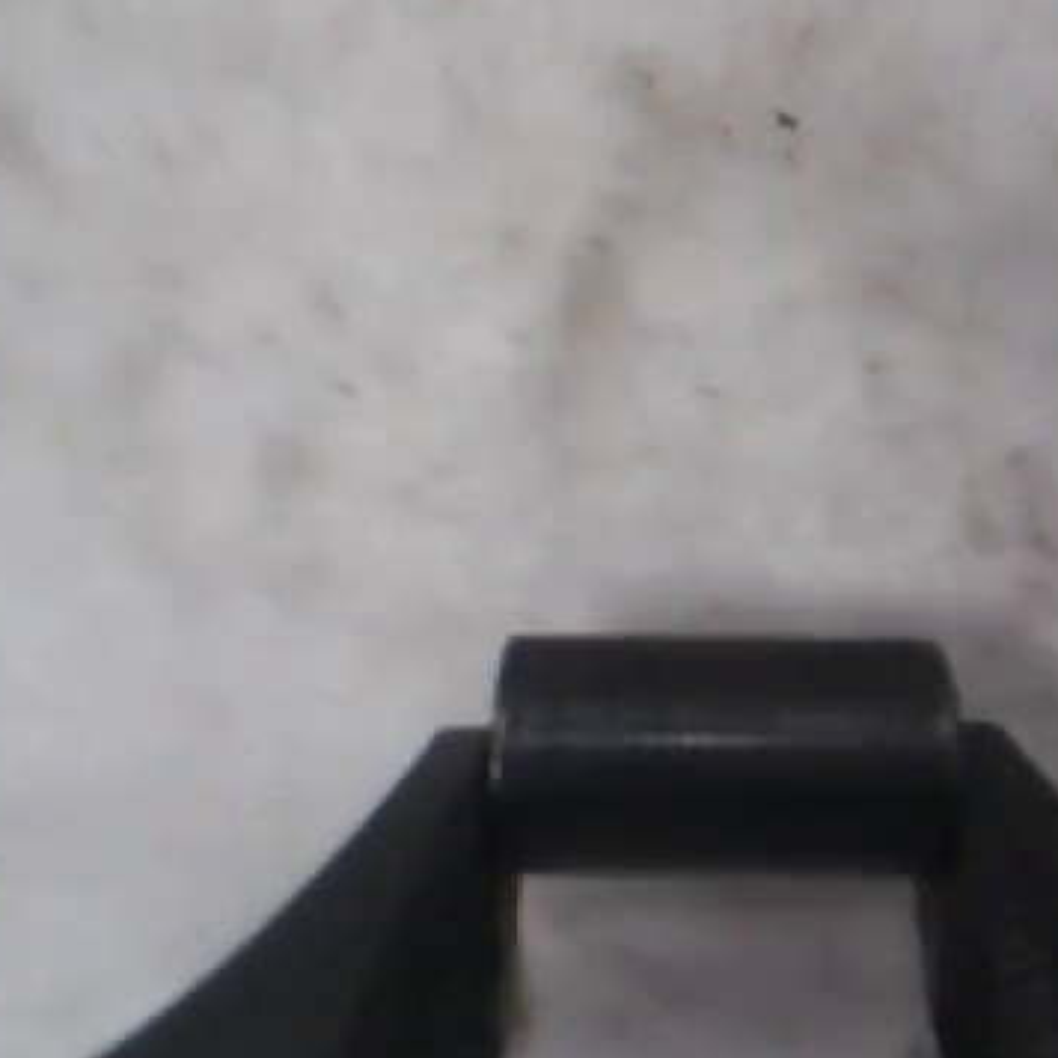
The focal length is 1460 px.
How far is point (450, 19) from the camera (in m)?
0.112
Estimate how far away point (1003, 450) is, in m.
0.118
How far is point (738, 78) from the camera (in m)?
0.113
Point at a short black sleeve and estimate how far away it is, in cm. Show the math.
Location: (720, 750)
Edges: (491, 752), (958, 756)
Apparent size = sqrt((958 - 491)**2 + (756 - 752)**2) = 467 px
True size ~ 3.4 cm
Depth = focal length * true size / apparent size = 1460 * 3.4 / 467 = 10.6 cm
